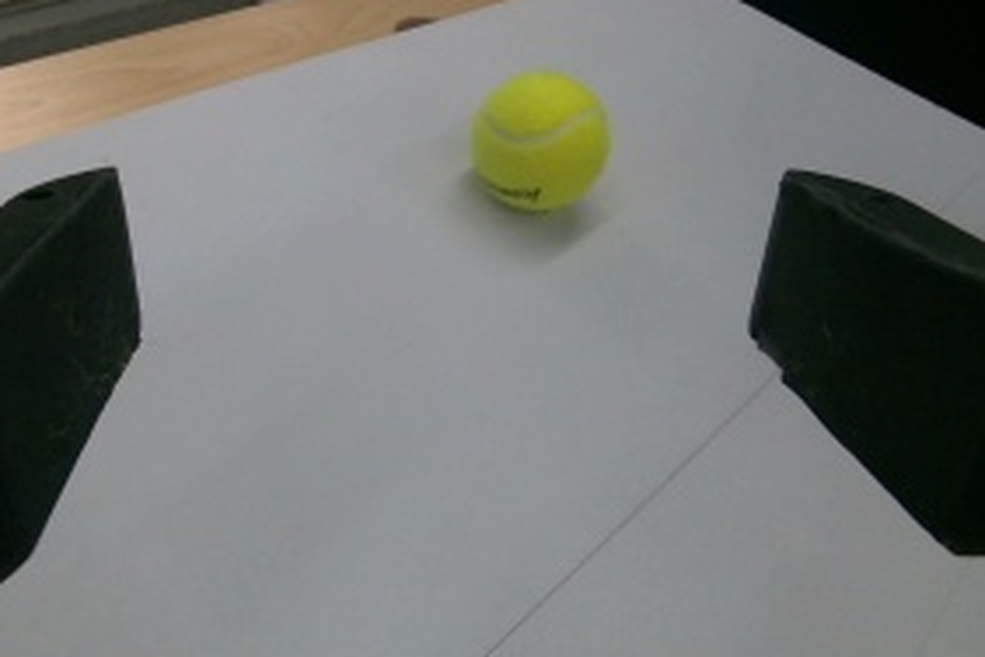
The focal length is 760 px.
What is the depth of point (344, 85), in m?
0.436
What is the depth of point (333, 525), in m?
0.251
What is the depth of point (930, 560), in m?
0.277
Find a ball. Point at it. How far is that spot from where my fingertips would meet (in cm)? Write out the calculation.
Where the fingertips would meet: pixel (431, 243), depth ≈ 10.8 cm
Ball: pixel (543, 138), depth ≈ 33.7 cm
Ahead = object depth − fingertip depth = 33.7 − 10.8 = 22.9 cm
Right of the fingertips ≈ 6.0 cm
Down from the fingertips ≈ -5.7 cm
Distance = √(ahead² + right² + down²) = √(22.9² + 6.0² + (-5.7)²) = 24.3 cm
